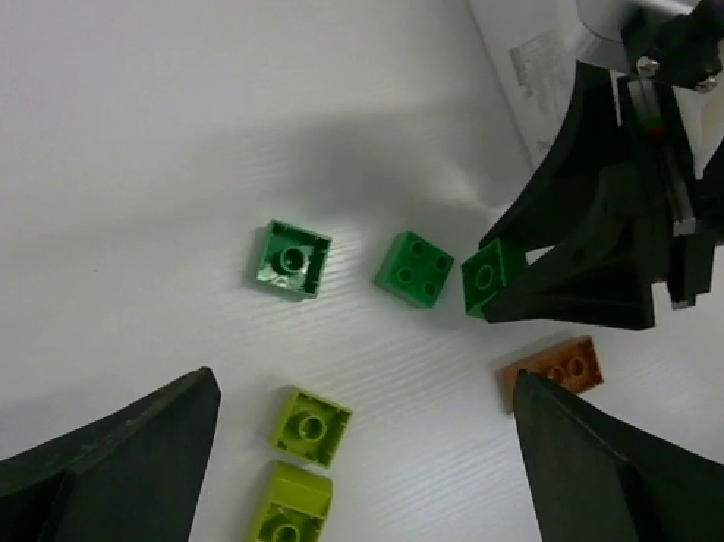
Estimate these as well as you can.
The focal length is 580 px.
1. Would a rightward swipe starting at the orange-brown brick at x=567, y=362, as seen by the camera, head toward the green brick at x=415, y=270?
No.
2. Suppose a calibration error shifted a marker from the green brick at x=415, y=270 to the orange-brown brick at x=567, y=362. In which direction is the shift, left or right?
Right.
